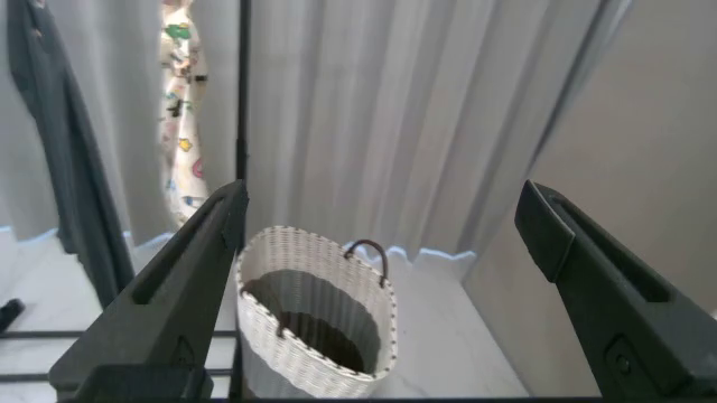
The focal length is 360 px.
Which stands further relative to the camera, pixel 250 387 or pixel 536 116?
pixel 536 116

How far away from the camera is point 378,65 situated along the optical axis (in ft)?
4.203

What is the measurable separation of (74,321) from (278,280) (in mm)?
680

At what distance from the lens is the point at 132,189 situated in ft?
4.669

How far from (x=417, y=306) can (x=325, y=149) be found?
2.462ft

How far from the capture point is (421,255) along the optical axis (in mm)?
1775

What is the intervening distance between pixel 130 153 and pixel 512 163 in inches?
62.07

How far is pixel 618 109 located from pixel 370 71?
792 millimetres

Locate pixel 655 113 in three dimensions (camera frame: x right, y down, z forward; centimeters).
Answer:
(81.4, -24.5, 96.3)

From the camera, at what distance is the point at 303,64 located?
1241mm

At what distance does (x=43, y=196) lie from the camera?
1389 mm

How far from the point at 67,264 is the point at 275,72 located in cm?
104.8

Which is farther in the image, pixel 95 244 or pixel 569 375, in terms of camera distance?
pixel 569 375

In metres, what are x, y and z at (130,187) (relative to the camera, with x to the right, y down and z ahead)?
(-0.887, -0.064, 1.418)

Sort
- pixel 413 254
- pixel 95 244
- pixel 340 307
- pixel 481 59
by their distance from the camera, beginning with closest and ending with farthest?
pixel 95 244 → pixel 340 307 → pixel 481 59 → pixel 413 254

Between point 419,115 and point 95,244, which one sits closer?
point 95,244

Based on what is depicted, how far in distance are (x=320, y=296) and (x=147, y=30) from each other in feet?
3.312

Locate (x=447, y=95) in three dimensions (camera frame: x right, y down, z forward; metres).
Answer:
(0.349, -0.409, 1.365)

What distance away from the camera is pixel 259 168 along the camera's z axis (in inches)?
56.33

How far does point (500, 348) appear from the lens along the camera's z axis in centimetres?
140.1

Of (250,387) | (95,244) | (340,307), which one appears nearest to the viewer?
(95,244)

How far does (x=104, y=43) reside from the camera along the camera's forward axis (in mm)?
1151

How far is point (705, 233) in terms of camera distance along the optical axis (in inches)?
32.19
